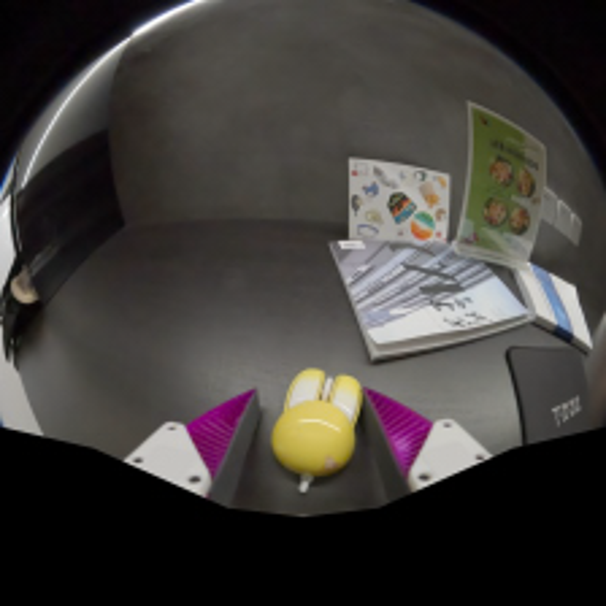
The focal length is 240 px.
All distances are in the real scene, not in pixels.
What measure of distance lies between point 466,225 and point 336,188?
267 mm

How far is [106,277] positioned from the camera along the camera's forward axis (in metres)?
0.363

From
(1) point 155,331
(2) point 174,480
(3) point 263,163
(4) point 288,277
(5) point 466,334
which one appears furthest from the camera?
(3) point 263,163

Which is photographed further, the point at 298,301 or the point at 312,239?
the point at 312,239

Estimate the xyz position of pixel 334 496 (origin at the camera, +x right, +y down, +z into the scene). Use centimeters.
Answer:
(2.3, 14.9, 13.3)

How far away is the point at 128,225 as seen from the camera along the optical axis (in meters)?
0.588

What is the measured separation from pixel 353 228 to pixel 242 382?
12.67 inches

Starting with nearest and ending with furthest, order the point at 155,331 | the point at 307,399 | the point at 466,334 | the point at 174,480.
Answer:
1. the point at 174,480
2. the point at 307,399
3. the point at 466,334
4. the point at 155,331

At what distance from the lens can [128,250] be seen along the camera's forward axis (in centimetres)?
44.7

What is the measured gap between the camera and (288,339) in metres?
0.254

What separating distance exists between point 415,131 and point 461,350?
0.390 metres

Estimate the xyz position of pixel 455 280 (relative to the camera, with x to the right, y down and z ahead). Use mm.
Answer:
(238, -35, 314)

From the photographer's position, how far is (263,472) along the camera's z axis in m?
0.150

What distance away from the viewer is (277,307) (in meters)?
0.294

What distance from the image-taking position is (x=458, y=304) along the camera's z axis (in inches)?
10.68

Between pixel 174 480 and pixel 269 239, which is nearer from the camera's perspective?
pixel 174 480

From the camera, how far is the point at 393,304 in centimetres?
27.4

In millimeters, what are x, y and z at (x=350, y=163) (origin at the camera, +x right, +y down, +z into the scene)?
(81, -241, 356)

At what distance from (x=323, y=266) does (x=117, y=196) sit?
0.721 metres

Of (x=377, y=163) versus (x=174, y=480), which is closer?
(x=174, y=480)

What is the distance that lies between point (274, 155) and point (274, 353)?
0.390m

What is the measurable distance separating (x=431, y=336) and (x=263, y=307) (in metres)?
0.200

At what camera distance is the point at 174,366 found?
22.3cm
